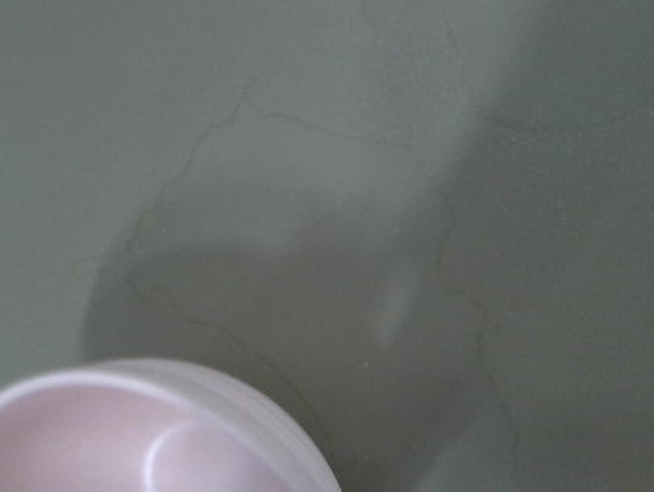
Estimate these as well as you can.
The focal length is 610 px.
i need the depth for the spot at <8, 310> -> 22.0cm
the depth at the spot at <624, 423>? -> 17.0cm
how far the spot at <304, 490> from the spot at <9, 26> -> 17.4cm
